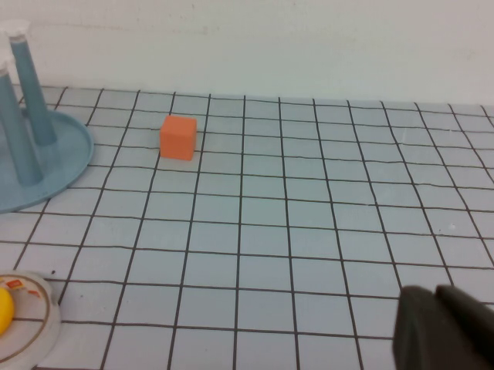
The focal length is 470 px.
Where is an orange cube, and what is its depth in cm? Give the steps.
Pixel: (178, 138)
Endpoints: (175, 158), (179, 116)
Span in the image = √((179 - 175)² + (158 - 116)²) = 42 px
Actual span ≈ 5.0 cm
Depth = focal length · actual span / span in the image = 470 · 5.0 / 42 = 56.0 cm
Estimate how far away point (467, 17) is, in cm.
60.9
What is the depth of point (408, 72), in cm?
65.8
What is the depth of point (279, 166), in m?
0.553
